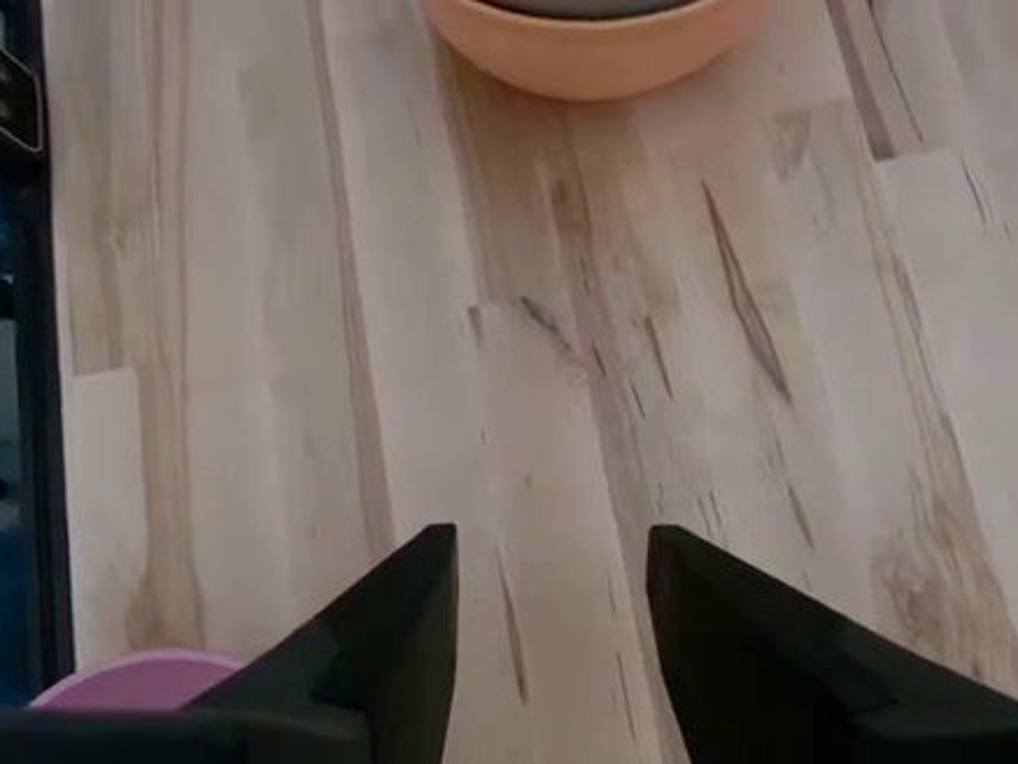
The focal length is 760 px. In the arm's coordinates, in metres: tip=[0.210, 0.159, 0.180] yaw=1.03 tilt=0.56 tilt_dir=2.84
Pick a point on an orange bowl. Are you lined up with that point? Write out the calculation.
Orange bowl: at (574, 59)
Where the gripper would land: (583, 559)
Error right in the image ≈ 0.003 m
Error up in the image ≈ 0.171 m
Image right, in the arm's axes = (cos(yaw), sin(yaw)) = (cos(1.03), sin(1.03)) = (0.515, 0.857)
Image up, in the arm's axes = (-sin(yaw), cos(yaw)) = (-0.857, 0.515)
Move = error right × image right + error up × image up = 0.003 × (0.515, 0.857) + 0.171 × (-0.857, 0.515) = (-0.145, 0.091) m
New position = tip + move = (0.210, 0.159) + (-0.145, 0.091) = (0.065, 0.250) m
Length of the move = √((-0.145)² + 0.091²) = 0.171 m
Lined up (within 0.02 m)? 0.171 ≥ 0.02, so no
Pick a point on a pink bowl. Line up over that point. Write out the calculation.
Pink bowl: at (154, 681)
Where the gripper would land: (583, 559)
Error right in the image ≈ -0.135 m
Error up in the image ≈ -0.039 m
Image right, in the arm's axes = (cos(yaw), sin(yaw)) = (cos(1.03), sin(1.03)) = (0.515, 0.857)
Image up, in the arm's axes = (-sin(yaw), cos(yaw)) = (-0.857, 0.515)
Move = error right × image right + error up × image up = -0.135 × (0.515, 0.857) + (-0.039) × (-0.857, 0.515) = (-0.036, -0.136) m
New position = tip + move = (0.210, 0.159) + (-0.036, -0.136) = (0.174, 0.023) m
Length of the move = √((-0.036)² + (-0.136)²) = 0.141 m
Already lined up (within 0.02 m)? 0.141 ≥ 0.02, so no
